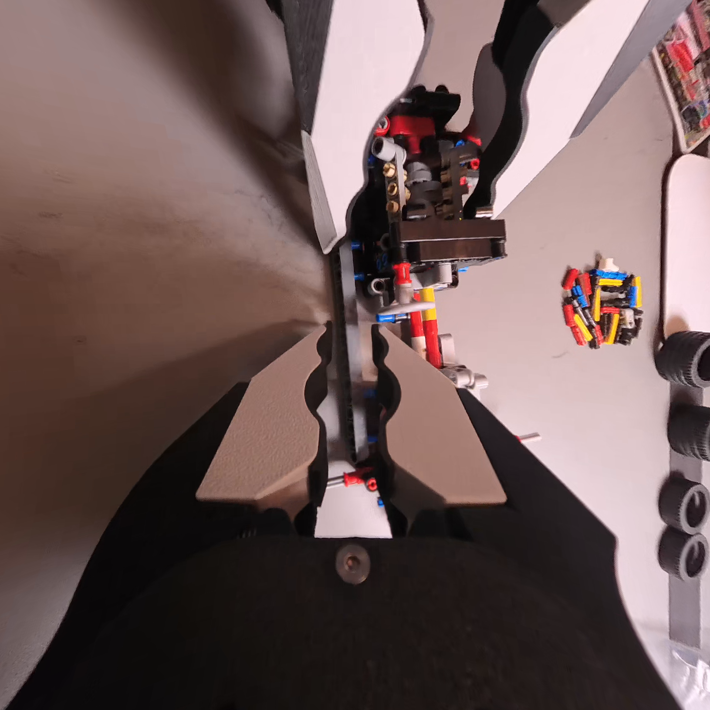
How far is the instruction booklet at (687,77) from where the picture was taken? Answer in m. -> 0.242 metres
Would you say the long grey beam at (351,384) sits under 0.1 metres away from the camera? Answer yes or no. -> no
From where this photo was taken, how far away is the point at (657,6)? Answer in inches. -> 3.1 inches
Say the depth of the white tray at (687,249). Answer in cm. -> 24.7 centimetres
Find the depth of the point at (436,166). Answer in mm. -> 143 millimetres
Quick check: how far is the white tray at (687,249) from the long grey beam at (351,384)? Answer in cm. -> 30.9 centimetres
